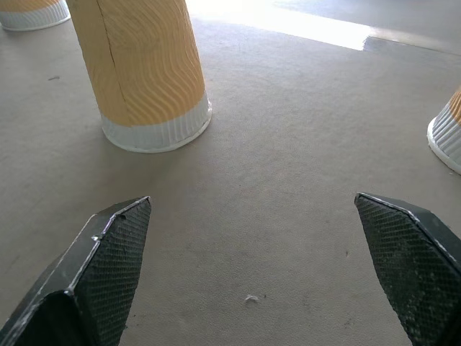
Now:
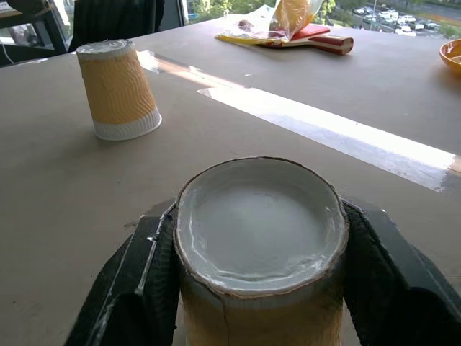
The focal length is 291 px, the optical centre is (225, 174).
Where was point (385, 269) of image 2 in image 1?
on the gripper
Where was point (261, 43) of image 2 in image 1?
out of view
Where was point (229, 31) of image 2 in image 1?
out of view
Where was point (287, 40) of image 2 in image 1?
out of view
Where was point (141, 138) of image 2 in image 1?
[49, 25]
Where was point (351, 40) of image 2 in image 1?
out of view
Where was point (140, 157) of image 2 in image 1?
[51, 37]
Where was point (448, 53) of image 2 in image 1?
out of view
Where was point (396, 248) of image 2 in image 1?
on the gripper
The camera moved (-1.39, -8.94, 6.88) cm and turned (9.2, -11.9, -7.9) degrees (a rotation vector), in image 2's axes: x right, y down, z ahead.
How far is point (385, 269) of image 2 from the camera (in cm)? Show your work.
Match in image 1: it moves with the camera, so can't triangulate
Depth ≈ 6.2 cm
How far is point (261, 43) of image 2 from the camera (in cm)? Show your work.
Match in image 1: out of view, so can't triangulate
Depth ≈ 52.7 cm
